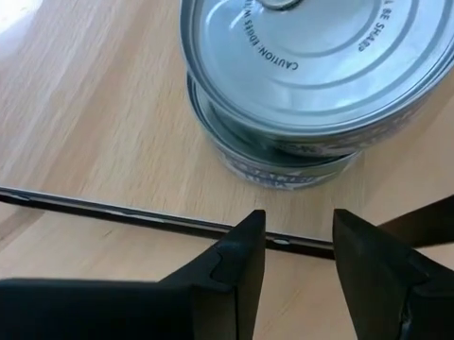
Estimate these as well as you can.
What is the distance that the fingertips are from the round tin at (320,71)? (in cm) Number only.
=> 5.3
